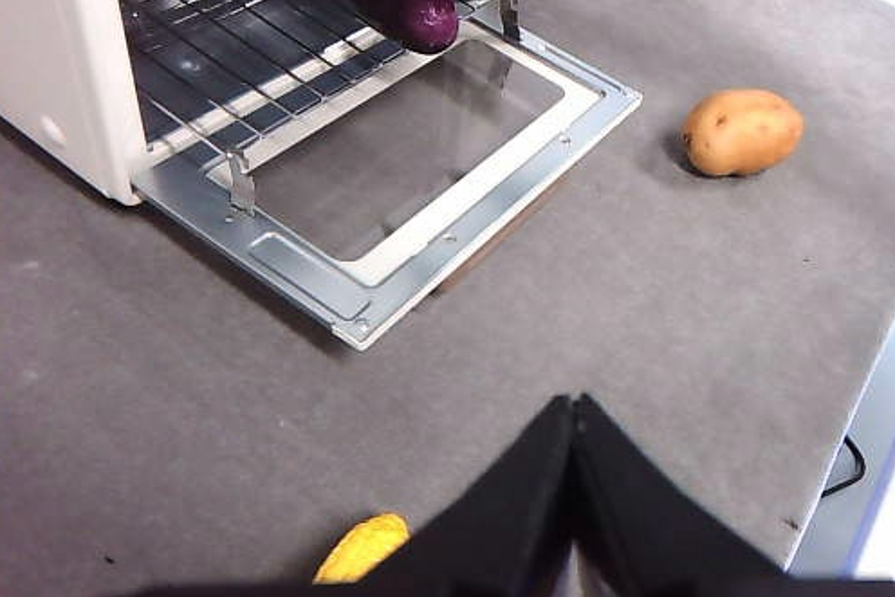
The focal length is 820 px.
- TCP lateral offset to the oven at (55, 22) (cm): left by 23.0
- gripper-frame vertical shift to the oven at (55, 22) (cm): up by 4.1
- tool tip to the oven at (55, 22) along axis (cm): 27.3
